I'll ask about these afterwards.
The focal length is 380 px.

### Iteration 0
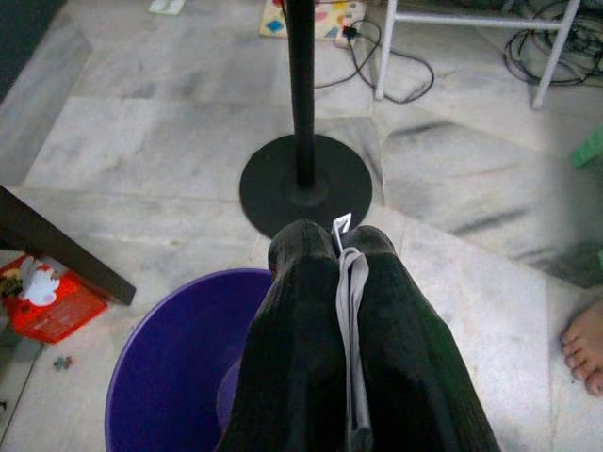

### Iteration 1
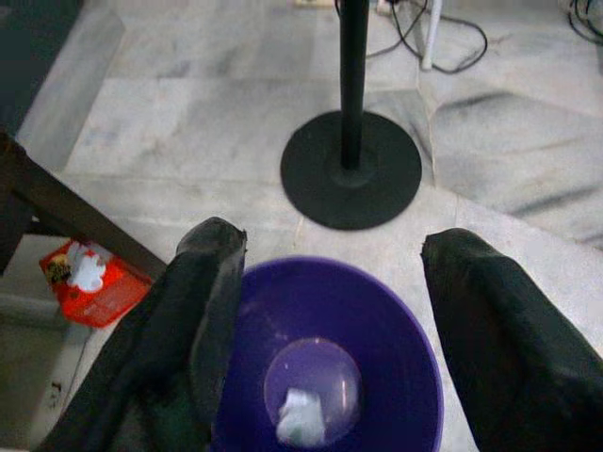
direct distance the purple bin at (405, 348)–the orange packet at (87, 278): 498 millimetres
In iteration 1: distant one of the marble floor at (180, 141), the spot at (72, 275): The marble floor at (180, 141)
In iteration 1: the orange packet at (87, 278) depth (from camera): 613 millimetres
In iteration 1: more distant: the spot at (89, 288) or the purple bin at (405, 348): The spot at (89, 288)
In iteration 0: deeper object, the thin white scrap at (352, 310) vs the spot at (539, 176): The spot at (539, 176)
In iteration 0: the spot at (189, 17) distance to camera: 1087 millimetres
